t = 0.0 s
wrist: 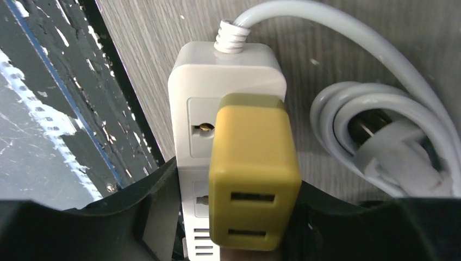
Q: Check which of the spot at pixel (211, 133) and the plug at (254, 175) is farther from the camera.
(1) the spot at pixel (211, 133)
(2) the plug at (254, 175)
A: 1
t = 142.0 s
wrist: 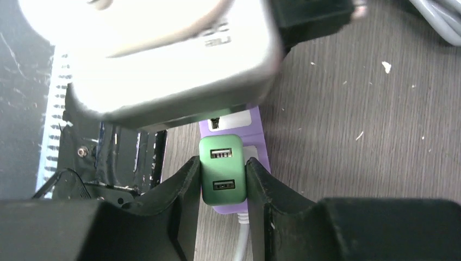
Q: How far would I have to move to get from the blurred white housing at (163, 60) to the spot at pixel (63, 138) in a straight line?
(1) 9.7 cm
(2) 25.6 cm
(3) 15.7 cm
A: 2
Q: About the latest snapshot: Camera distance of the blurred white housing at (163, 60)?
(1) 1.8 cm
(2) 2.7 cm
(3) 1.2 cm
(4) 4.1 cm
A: 4
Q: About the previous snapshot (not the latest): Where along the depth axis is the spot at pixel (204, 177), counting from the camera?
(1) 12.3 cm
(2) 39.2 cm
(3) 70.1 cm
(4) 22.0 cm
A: 1
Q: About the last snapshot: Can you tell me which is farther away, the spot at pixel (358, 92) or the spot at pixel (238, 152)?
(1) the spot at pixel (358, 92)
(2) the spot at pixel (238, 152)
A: 1
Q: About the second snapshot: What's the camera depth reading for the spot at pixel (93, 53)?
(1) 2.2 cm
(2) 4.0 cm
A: 2
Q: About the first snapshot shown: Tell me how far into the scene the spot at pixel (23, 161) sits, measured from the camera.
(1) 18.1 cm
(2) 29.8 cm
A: 2
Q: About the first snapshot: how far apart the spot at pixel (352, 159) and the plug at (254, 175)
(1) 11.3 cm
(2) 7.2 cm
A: 2
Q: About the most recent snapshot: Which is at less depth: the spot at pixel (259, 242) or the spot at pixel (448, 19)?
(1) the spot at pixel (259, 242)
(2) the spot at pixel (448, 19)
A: 1
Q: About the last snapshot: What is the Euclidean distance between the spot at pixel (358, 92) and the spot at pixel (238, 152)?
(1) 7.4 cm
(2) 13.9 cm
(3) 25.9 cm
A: 2
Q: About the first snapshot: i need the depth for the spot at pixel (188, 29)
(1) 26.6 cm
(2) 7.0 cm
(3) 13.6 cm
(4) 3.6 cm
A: 3
